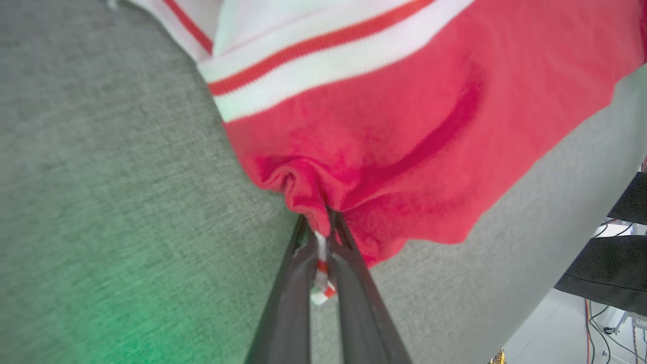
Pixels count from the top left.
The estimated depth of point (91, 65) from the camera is 75 mm.
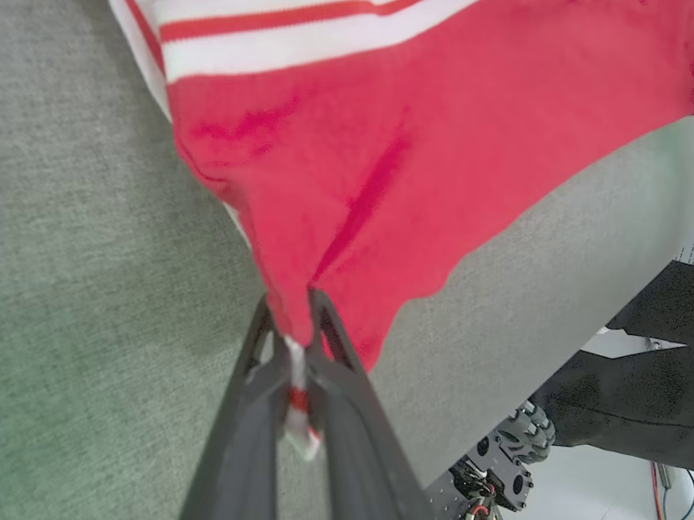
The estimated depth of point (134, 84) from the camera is 123 mm.
